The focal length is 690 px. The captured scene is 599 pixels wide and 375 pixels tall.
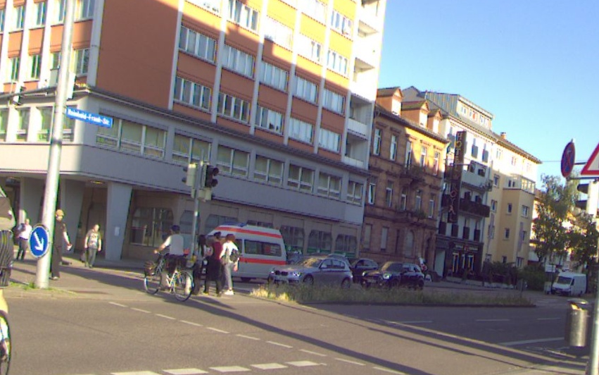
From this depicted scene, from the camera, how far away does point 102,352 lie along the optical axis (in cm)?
861

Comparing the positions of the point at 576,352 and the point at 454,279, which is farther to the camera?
the point at 454,279

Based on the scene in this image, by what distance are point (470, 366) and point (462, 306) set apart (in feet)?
54.9

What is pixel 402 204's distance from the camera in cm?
6191

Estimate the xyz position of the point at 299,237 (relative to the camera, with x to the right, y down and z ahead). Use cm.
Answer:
(3, 350, 5050)

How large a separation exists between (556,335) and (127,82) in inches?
1043

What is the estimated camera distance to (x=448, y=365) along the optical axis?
11200mm

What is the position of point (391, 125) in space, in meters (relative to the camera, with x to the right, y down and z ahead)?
(7.79, -4.99, 58.94)

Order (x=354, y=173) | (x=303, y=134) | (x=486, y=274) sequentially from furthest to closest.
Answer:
(x=486, y=274) → (x=354, y=173) → (x=303, y=134)

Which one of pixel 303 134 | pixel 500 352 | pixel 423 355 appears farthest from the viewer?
pixel 303 134

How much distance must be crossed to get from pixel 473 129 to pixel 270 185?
31.5m

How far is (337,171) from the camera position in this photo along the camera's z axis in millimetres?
52384

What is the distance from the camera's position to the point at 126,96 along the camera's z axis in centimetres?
3793

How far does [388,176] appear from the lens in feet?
193

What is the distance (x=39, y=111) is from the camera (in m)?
38.7

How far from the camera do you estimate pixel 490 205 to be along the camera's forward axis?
75.7 meters

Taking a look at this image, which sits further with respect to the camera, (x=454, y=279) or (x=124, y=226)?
(x=454, y=279)

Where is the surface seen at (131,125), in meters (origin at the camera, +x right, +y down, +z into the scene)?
(-8.87, -3.08, 38.43)

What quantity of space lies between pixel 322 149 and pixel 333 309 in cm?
3313

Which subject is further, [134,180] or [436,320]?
[134,180]

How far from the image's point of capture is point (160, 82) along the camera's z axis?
39.8m

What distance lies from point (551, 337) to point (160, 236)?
1104 inches

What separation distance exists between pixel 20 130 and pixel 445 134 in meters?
39.9
